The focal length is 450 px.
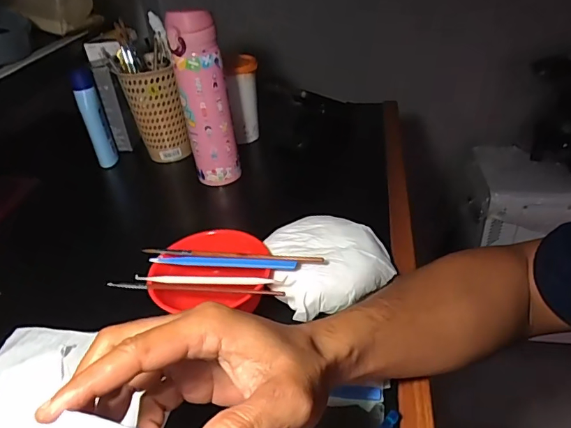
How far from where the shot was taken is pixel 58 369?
0.379m

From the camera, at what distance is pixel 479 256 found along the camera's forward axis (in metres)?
0.383

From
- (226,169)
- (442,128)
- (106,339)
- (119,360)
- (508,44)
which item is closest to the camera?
(119,360)

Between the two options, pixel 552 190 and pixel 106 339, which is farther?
pixel 552 190

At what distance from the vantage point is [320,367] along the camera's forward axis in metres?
0.247

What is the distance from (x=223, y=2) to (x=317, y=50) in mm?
279

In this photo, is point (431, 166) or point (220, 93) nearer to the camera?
point (220, 93)

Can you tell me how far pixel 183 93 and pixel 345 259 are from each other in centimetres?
30.0

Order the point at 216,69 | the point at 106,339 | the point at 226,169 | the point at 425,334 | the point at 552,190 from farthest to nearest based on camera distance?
1. the point at 552,190
2. the point at 226,169
3. the point at 216,69
4. the point at 425,334
5. the point at 106,339

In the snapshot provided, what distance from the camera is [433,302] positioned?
1.081ft

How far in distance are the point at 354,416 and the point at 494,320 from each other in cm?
13.3

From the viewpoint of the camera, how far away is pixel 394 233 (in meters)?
0.517

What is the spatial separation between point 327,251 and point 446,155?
85.2 centimetres

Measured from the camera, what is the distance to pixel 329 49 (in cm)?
114.9

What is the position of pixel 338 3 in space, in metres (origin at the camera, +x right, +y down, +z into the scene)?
(0.111, -0.438, 0.928)

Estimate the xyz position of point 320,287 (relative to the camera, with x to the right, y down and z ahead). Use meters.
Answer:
(0.031, 0.065, 0.395)

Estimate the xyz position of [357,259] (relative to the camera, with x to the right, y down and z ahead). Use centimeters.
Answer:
(6.8, 4.3, 42.1)

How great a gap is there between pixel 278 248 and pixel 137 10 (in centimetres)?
82.5

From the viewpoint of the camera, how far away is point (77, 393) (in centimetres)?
20.4

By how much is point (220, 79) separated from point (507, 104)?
762 millimetres

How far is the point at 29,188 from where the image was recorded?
0.692 metres

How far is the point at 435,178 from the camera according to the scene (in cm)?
114.5

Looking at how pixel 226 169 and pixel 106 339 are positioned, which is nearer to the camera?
pixel 106 339
